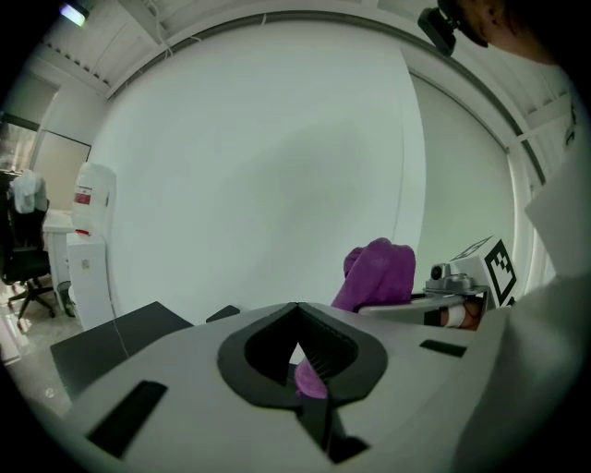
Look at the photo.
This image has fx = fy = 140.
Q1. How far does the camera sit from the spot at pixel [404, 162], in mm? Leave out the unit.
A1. 361

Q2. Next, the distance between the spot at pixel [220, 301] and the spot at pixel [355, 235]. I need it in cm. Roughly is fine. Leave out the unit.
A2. 50

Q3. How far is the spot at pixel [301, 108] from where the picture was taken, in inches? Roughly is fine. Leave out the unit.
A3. 15

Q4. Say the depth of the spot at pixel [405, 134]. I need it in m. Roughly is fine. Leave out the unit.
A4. 0.36

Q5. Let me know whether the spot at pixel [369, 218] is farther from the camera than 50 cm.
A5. no

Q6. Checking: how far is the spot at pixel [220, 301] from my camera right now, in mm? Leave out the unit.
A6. 425

